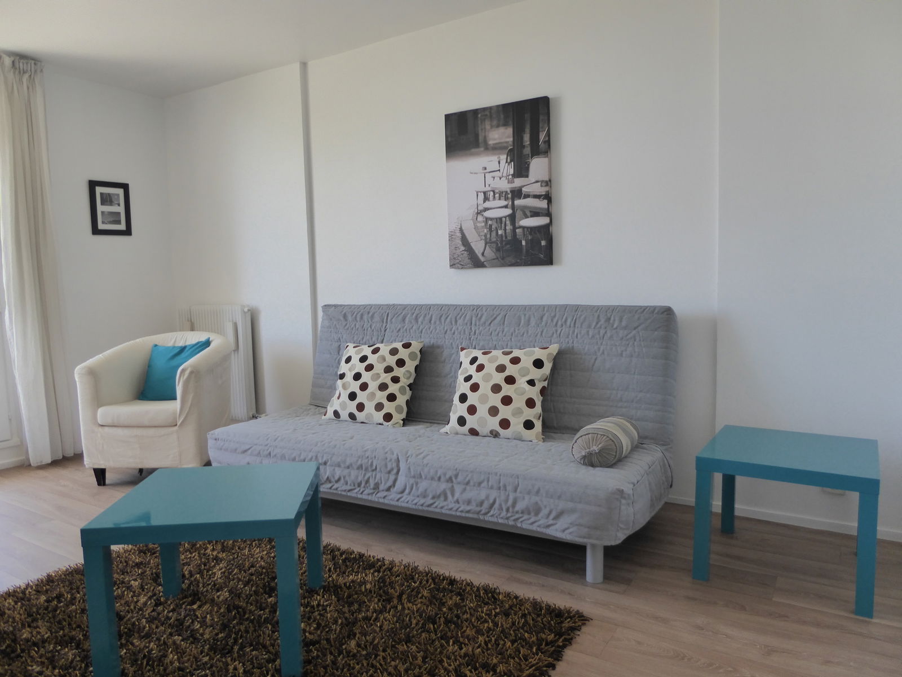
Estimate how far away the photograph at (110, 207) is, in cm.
450.8
